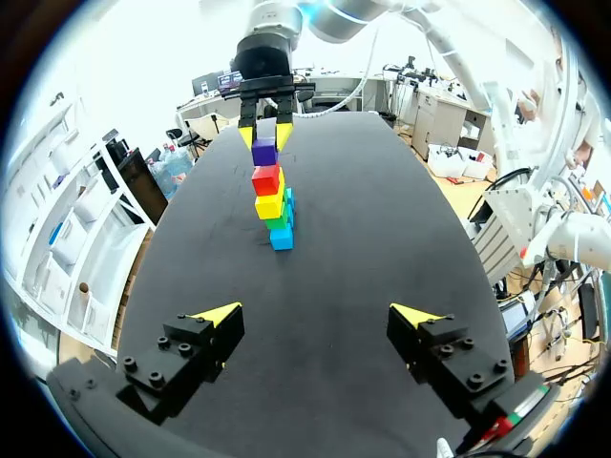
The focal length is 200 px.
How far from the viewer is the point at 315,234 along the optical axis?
0.339m

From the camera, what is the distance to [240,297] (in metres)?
0.271

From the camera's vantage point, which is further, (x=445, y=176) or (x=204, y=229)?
(x=445, y=176)

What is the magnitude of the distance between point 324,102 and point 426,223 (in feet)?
9.390

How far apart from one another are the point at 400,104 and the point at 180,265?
285.1 centimetres

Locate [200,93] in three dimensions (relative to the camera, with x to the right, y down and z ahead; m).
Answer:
(-1.795, -2.180, 2.187)

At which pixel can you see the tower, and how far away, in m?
(273, 202), 0.264 m

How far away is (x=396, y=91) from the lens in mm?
1977

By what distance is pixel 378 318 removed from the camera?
0.789 ft

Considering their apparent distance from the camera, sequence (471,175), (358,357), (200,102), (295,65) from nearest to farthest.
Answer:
1. (358,357)
2. (471,175)
3. (200,102)
4. (295,65)

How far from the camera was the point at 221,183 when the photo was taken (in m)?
0.462

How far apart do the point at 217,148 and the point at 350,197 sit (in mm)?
534

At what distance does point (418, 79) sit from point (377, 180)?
6.942ft

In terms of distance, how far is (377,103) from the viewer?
96.56 inches

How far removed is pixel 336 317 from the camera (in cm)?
24.7

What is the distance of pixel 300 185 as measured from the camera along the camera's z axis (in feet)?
1.405

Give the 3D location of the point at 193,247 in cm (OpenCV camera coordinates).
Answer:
(-23.3, 2.7, 33.5)

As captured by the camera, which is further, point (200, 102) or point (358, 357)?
point (200, 102)
